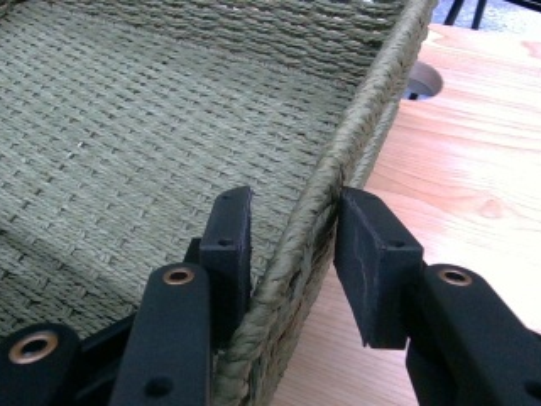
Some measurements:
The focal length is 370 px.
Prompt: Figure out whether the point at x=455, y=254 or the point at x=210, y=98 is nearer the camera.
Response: The point at x=455, y=254.

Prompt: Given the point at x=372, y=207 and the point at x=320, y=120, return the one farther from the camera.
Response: The point at x=320, y=120.

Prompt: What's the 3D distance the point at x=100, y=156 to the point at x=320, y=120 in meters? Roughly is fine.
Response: Around 0.15 meters.

